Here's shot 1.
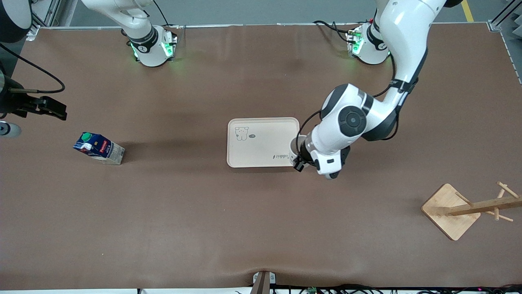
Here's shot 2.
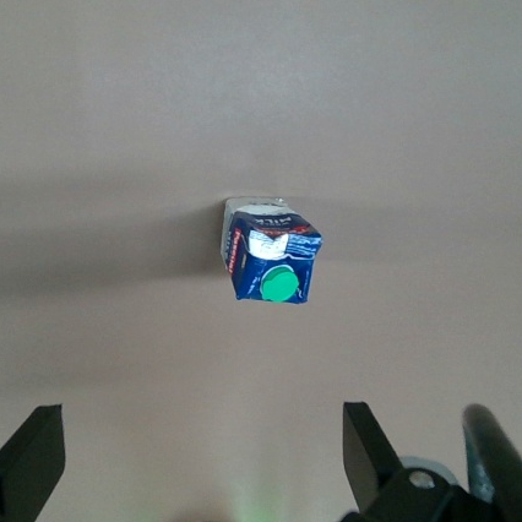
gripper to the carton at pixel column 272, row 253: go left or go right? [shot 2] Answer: Right.
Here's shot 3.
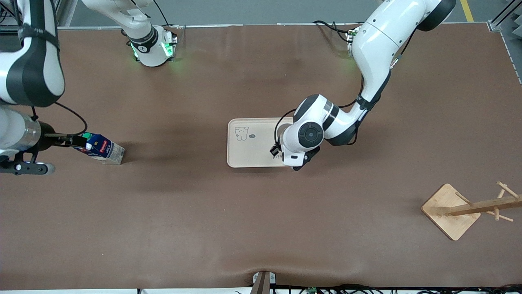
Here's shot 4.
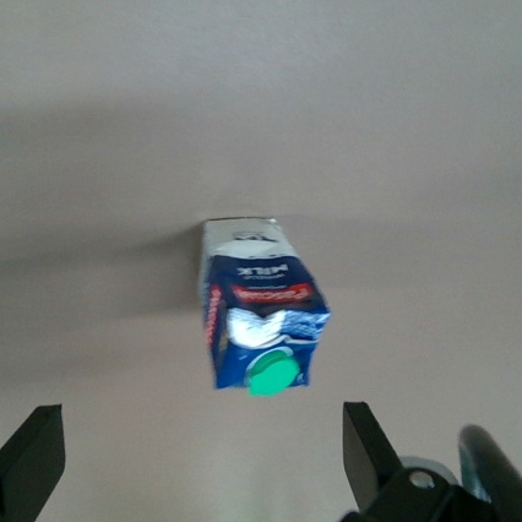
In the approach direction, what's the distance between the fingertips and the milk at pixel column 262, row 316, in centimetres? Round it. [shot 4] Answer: 12 cm.
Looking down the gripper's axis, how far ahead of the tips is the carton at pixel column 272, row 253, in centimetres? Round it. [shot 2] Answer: 24 cm.
